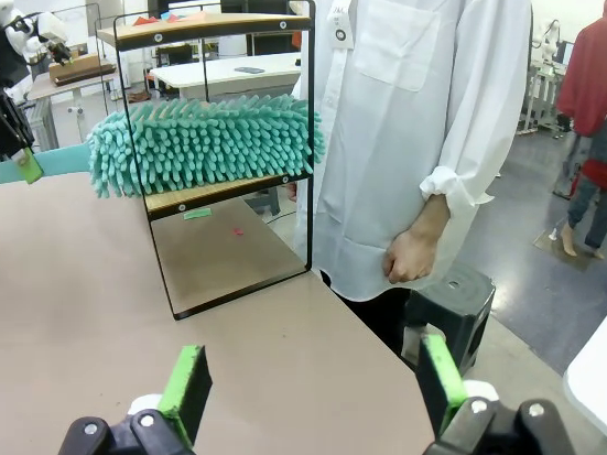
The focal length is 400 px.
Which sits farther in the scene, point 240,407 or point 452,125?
point 452,125

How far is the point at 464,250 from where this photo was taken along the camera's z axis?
6.571 feet

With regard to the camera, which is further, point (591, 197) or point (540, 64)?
point (540, 64)

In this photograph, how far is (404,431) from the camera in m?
0.356

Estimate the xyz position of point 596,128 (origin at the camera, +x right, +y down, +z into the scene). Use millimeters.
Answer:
(1511, -520, 1607)

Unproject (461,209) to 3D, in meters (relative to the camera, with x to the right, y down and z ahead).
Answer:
(0.241, -0.028, 0.575)

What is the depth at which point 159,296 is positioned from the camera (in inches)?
20.50

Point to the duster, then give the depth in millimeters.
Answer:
[209, 143], 437 millimeters

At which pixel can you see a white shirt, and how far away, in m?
[418, 94], 0.535 m

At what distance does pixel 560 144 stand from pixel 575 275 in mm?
2496

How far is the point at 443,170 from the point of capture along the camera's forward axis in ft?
1.830

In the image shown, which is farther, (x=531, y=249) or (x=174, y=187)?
(x=531, y=249)

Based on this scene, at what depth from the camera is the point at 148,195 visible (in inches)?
16.69

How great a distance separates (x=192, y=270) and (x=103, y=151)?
0.780 feet

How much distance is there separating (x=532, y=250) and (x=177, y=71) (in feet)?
7.261

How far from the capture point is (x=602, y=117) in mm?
1561

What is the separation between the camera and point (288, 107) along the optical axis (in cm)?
47.5

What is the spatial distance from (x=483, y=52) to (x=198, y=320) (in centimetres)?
51.0

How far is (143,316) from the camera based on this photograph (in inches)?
19.20
